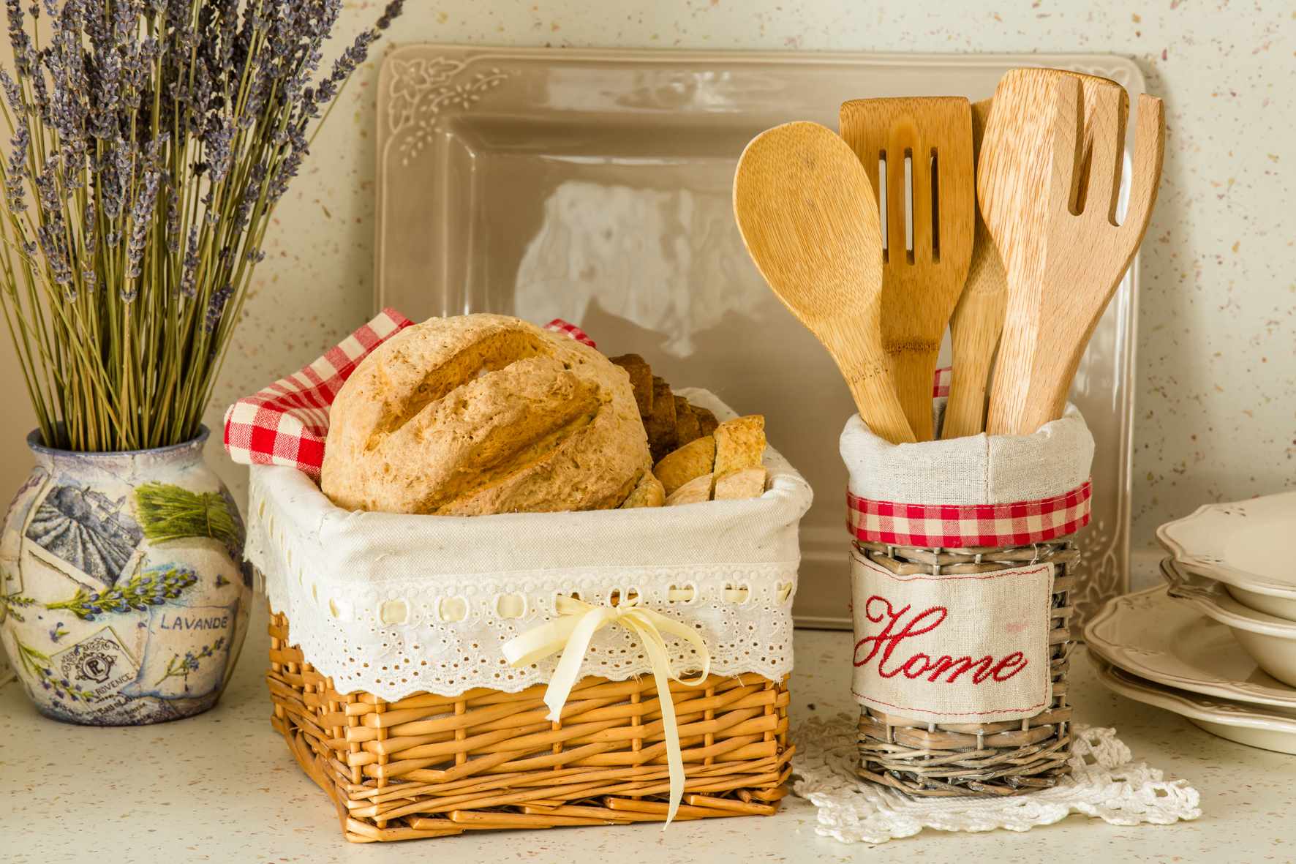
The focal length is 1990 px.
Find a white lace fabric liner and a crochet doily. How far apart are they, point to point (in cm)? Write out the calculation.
White lace fabric liner: pixel (513, 580), depth ≈ 85.5 cm
Crochet doily: pixel (1041, 807), depth ≈ 90.0 cm
Offset in the image plane ≈ 25.8 cm
Depth offset = 90.0 − 85.5 = 4.5 cm
Total distance = √(offset in the image plane² + depth offset²) = √(25.8² + 4.5²) = 26.2 cm
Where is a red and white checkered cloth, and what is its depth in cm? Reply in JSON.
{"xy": [311, 397], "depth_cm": 100.4}
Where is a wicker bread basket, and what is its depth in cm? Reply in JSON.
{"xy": [508, 710], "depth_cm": 87.9}
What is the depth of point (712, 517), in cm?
86.3
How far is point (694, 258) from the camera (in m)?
1.17
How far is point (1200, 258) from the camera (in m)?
1.16
